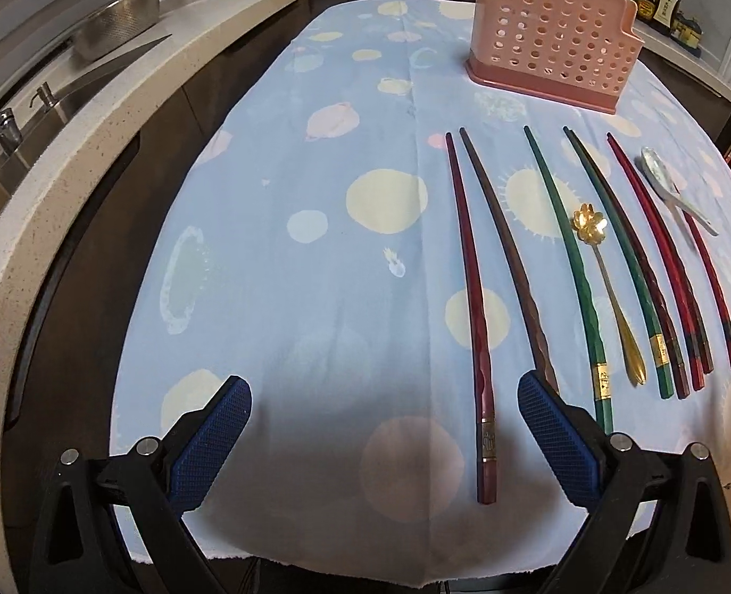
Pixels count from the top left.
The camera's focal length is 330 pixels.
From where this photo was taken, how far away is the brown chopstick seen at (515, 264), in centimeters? 17 centimeters
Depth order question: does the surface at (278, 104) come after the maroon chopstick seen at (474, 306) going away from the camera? yes
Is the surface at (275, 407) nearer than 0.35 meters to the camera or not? yes
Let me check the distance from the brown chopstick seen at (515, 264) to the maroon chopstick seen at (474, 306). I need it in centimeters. 4 centimeters
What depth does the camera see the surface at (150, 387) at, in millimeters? 148 millimeters
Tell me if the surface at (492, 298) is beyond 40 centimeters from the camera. no
